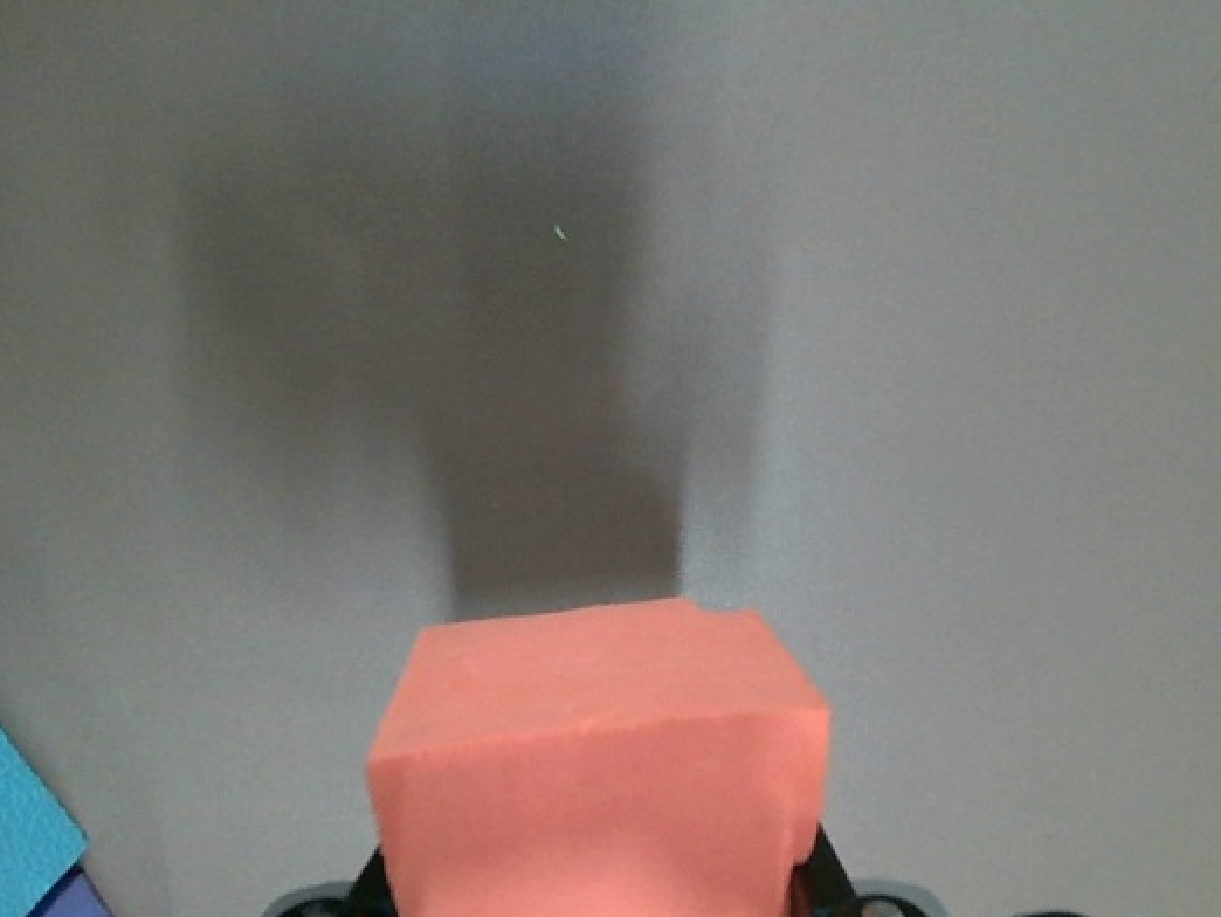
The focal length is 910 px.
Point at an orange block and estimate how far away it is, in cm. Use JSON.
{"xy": [597, 777], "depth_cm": 12.0}
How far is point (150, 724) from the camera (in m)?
0.239
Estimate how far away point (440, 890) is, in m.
0.122
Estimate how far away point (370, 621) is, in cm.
24.2
